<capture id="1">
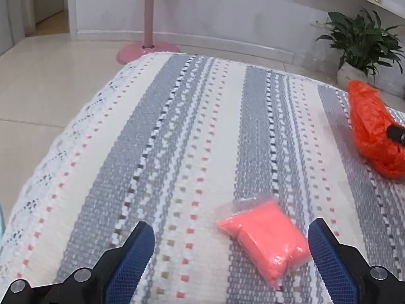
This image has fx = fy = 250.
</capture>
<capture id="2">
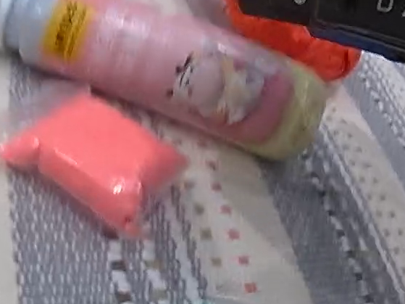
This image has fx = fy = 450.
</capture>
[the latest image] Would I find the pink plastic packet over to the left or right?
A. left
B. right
A.
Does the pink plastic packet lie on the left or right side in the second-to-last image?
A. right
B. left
A.
